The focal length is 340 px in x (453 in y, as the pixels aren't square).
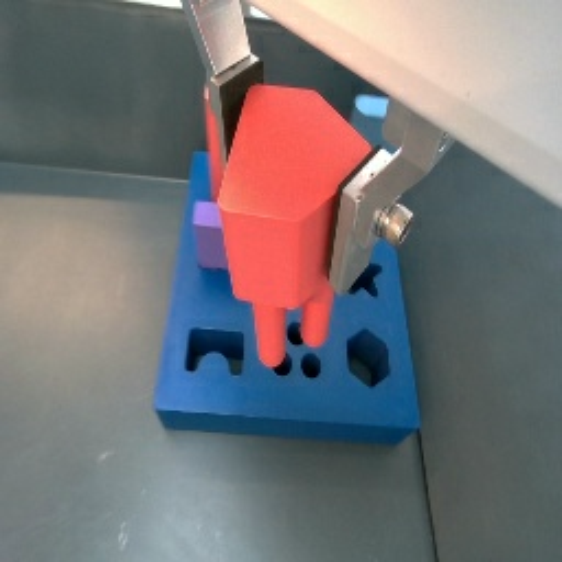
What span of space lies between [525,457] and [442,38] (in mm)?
301

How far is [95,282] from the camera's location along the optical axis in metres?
0.378

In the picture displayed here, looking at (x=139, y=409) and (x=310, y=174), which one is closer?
(x=310, y=174)

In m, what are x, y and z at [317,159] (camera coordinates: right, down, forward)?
(0.015, -0.033, 0.122)

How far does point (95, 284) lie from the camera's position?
37.7 cm

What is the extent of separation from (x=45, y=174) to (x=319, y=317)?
422 millimetres

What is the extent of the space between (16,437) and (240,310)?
220mm

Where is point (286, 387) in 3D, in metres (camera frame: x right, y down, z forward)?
(0.010, 0.070, 0.298)

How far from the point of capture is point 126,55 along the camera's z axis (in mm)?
371

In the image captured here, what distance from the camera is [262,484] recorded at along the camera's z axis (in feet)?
1.021

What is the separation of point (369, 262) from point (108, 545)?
1.014 ft

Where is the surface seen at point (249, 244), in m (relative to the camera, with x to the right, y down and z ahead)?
(-0.009, -0.009, 0.119)

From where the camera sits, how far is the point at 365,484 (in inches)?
12.57

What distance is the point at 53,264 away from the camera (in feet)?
1.255

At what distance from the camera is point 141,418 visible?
1.066ft

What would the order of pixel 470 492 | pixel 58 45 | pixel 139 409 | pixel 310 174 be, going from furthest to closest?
pixel 58 45, pixel 139 409, pixel 470 492, pixel 310 174

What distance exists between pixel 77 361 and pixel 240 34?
0.307m

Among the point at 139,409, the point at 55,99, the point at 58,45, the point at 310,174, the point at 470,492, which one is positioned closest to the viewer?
the point at 310,174

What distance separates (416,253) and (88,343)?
36.7cm

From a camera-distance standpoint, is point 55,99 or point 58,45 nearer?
point 58,45

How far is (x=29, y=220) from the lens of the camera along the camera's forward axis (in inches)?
15.85

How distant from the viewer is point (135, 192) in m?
0.433

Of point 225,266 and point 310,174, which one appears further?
point 225,266
